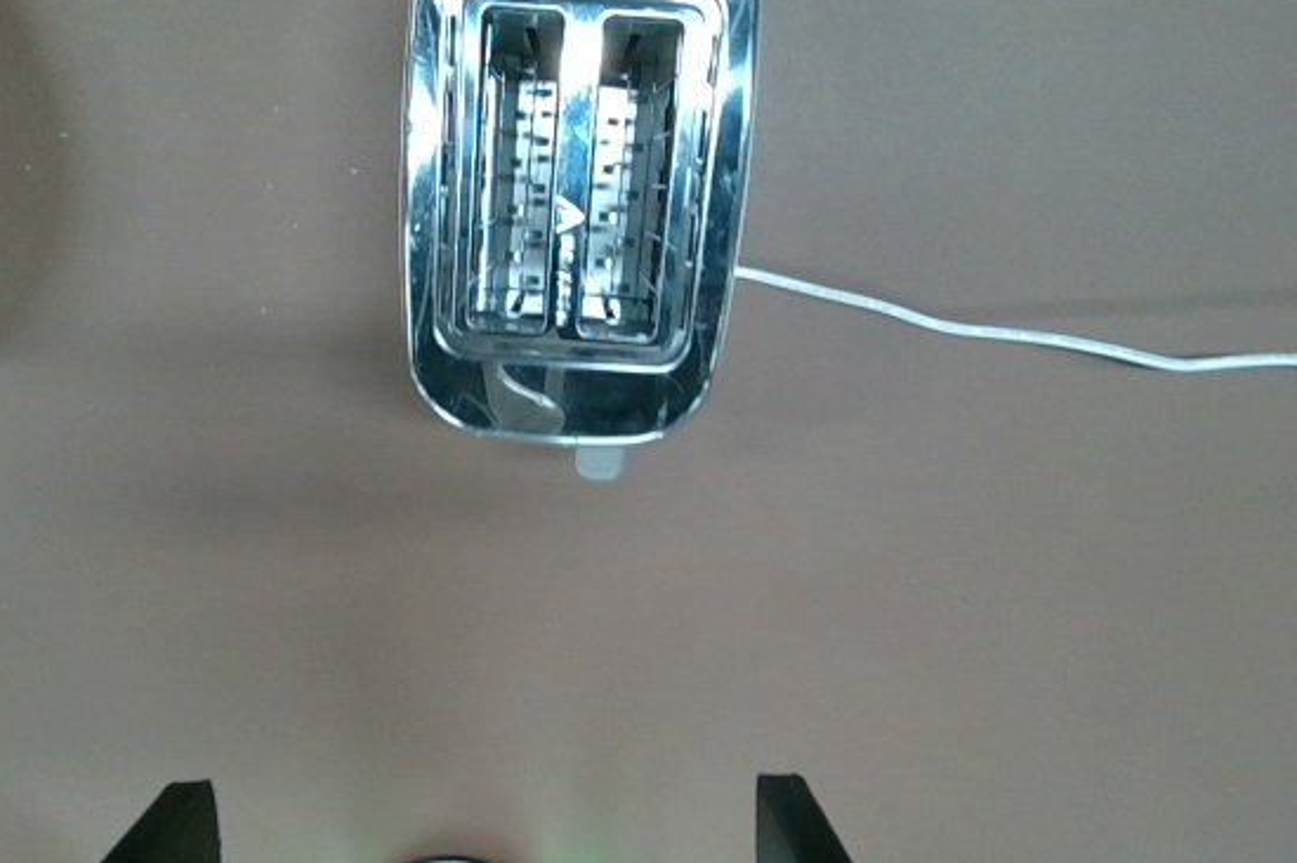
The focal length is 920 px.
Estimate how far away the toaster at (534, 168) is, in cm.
40.8
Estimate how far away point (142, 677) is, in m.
0.69
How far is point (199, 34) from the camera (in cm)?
55.5
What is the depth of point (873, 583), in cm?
65.2
